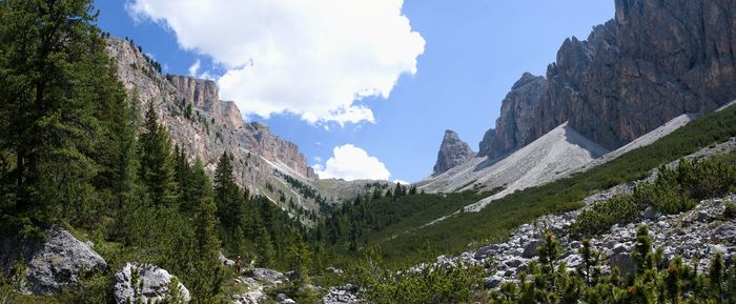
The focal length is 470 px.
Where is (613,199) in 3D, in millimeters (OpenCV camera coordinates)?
(16606, 3200, 31781)

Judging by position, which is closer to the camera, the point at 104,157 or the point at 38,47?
the point at 38,47

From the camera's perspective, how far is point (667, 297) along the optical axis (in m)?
8.34

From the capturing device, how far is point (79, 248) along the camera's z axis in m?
15.8

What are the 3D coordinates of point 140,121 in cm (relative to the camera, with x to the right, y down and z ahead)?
(-2705, -362, 5584)

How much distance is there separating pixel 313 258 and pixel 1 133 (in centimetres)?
4490

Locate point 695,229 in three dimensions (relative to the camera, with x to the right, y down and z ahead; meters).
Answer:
(12.98, 3.08, 18.62)

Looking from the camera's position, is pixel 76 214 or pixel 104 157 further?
pixel 104 157

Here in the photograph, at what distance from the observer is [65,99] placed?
16.9 metres

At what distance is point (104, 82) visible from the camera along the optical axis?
64.4 feet

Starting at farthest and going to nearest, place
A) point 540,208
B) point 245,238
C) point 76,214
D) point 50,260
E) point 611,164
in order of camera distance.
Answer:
1. point 611,164
2. point 245,238
3. point 540,208
4. point 76,214
5. point 50,260

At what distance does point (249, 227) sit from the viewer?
6316 centimetres

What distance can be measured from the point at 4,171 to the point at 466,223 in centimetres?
5532

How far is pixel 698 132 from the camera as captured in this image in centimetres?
6788

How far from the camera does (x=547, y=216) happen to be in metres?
41.2

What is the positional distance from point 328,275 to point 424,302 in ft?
69.6

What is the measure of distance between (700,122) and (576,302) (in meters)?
85.0

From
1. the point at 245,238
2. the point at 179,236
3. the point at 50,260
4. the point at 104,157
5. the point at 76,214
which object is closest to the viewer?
the point at 50,260

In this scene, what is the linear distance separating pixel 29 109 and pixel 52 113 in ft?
3.06

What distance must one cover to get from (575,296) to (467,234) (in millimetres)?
42675

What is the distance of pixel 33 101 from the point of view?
17078mm

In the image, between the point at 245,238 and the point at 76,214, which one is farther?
the point at 245,238

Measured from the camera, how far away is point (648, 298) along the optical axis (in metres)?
7.48
